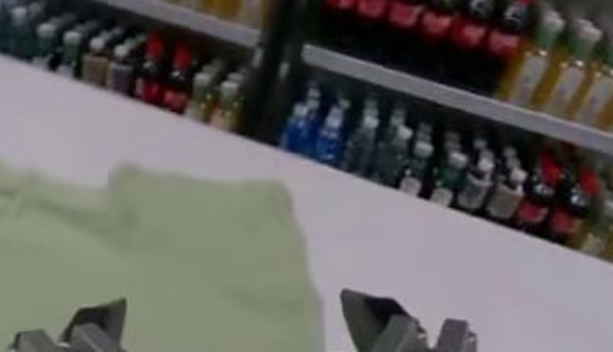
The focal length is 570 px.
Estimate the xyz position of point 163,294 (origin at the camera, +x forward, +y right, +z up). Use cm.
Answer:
(41.1, -10.6, -8.8)

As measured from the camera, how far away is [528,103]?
4.332 ft

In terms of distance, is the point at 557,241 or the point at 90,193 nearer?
the point at 90,193

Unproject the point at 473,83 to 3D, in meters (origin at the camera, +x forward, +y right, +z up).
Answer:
(1.332, 0.362, 0.205)

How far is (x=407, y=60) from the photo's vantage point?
52.26 inches

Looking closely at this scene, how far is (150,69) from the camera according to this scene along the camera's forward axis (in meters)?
1.383

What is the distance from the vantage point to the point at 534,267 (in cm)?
59.4

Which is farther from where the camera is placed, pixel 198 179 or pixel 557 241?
pixel 557 241

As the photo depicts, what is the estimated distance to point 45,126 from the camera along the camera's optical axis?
55.3cm

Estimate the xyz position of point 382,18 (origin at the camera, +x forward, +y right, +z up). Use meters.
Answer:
(1.299, 0.160, 0.348)

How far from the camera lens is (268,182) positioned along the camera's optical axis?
582 millimetres

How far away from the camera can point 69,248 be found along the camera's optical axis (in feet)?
1.366

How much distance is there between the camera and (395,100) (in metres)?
1.552

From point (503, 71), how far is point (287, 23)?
0.491 m

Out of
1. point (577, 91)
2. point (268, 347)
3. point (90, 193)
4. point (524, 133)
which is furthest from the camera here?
point (524, 133)

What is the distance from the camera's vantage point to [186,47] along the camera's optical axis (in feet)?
4.622

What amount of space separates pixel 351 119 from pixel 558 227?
53.6 centimetres

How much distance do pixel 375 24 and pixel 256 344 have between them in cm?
103.1

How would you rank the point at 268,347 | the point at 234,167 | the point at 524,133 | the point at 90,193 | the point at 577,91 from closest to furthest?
the point at 268,347 → the point at 90,193 → the point at 234,167 → the point at 577,91 → the point at 524,133

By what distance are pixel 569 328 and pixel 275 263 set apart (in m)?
0.264

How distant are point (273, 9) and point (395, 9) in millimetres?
273

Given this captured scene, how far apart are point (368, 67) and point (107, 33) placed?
0.701 meters
